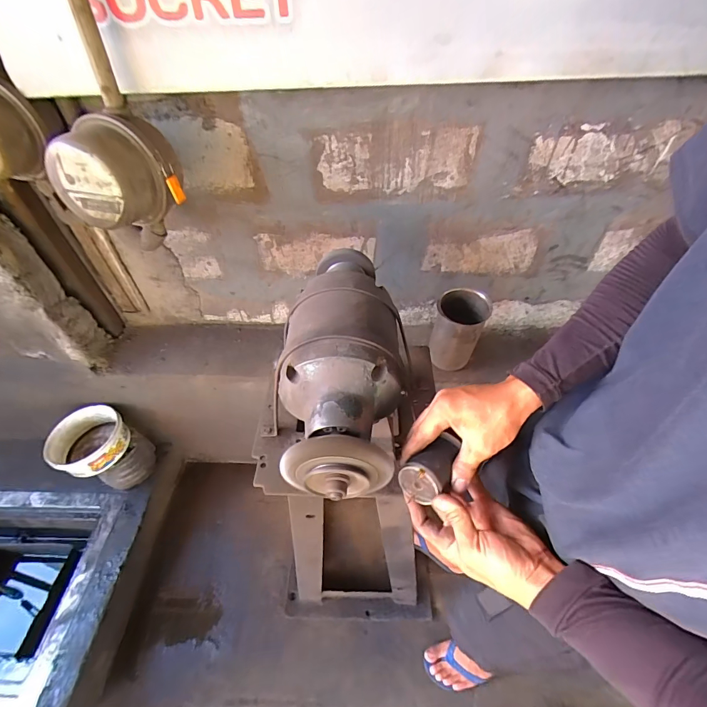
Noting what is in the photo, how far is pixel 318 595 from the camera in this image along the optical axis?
1110mm

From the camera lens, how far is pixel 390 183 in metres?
0.838

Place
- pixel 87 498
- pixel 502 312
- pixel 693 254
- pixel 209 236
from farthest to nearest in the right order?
pixel 87 498, pixel 502 312, pixel 209 236, pixel 693 254

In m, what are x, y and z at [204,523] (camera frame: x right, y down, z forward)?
(-0.527, 0.603, 1.314)

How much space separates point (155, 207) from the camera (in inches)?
26.00

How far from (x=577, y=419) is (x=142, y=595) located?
132.8 cm

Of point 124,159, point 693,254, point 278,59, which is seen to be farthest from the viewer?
point 278,59

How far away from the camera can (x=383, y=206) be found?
34.28 inches

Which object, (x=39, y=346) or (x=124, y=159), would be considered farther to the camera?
(x=39, y=346)

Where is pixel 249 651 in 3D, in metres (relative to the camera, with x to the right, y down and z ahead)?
(-0.298, 0.851, 1.064)

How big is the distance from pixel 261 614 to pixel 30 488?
908 mm

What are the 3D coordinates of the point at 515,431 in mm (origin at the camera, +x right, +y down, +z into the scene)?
(172, 83, 394)

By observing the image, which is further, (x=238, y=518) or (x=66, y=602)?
(x=238, y=518)

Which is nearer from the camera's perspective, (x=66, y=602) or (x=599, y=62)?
(x=599, y=62)

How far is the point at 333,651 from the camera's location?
3.476 feet

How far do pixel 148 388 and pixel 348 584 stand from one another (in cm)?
83.8

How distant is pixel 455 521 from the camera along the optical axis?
38.7cm

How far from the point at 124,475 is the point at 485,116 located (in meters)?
1.387

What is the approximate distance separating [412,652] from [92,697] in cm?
83.1

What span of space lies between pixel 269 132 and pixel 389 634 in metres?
1.324

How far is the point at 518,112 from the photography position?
72.9 cm

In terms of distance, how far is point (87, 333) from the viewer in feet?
3.385

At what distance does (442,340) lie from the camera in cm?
96.3
